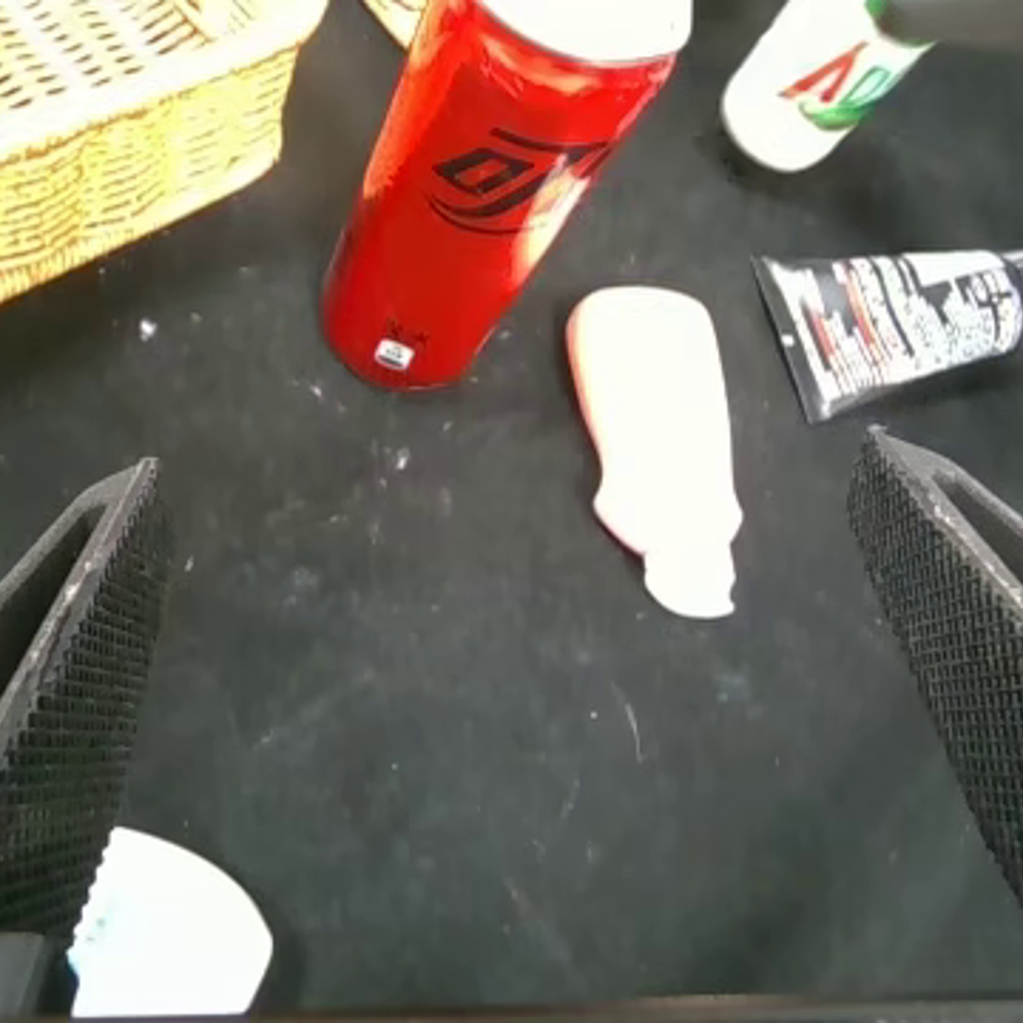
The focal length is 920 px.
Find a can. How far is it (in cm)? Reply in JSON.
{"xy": [532, 72], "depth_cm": 19.1}
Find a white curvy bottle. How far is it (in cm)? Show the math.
Position in the image: (640, 328)
Endpoints: (633, 287), (686, 616)
Size in pixels = √((686 - 633)² + (616 - 287)²) = 333 px
Physical size ≈ 11.7 cm
Depth = focal length × physical size / size in pixels = 920 × 11.7 / 333 = 32.3 cm
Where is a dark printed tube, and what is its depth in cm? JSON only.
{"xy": [882, 316], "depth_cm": 37.4}
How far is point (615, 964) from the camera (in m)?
0.260
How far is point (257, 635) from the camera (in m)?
0.263
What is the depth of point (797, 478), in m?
0.351
